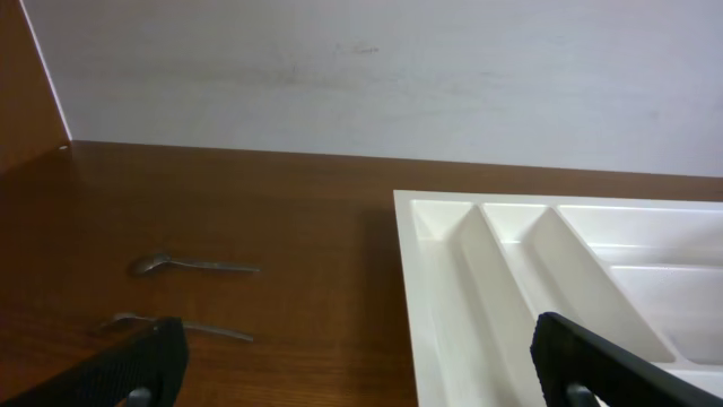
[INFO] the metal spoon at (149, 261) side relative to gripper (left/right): left
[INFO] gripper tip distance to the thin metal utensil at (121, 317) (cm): 30.3
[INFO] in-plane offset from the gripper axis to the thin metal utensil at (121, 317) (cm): left by 20.6, down by 15.0
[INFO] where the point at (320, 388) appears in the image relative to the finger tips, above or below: below
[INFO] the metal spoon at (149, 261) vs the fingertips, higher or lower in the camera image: higher
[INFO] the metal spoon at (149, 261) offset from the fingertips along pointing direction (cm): 23.8
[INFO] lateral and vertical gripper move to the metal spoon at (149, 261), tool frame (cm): left by 21.8, down by 14.4
